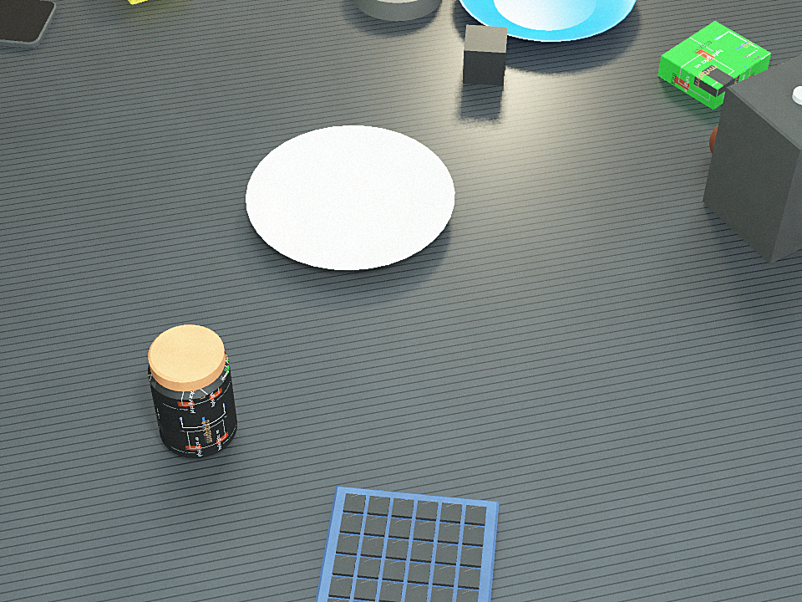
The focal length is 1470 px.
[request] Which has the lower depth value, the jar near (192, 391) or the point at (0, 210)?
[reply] The jar near (192, 391)
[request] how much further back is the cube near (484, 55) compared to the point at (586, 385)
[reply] 0.24 m
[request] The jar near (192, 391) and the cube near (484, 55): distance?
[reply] 0.54 m
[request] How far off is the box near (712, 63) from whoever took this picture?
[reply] 1.50 m
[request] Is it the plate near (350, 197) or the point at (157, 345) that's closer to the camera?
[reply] The point at (157, 345)
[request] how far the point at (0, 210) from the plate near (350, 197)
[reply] 0.33 m
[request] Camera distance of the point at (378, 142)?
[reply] 1.44 m
